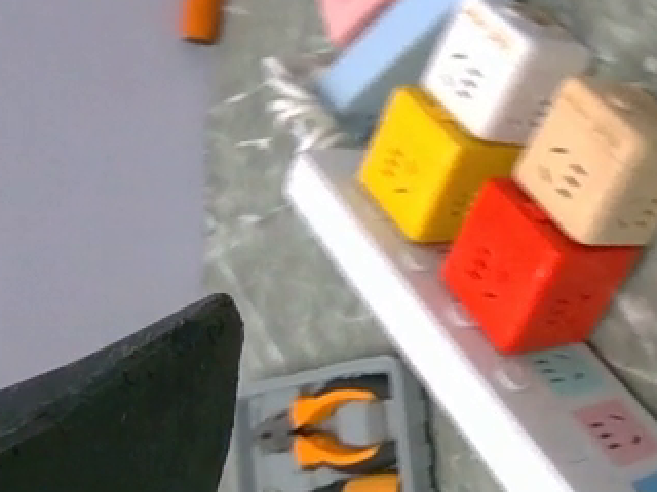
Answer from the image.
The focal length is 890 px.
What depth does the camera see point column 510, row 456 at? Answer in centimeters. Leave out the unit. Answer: 36.9
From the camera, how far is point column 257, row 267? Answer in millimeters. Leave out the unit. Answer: 703
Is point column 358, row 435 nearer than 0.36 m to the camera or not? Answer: Nope.
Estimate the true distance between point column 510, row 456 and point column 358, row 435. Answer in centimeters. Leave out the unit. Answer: 20.3
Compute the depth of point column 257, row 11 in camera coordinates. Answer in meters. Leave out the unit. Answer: 0.717
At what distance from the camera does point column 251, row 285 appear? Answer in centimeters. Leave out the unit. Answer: 71.0
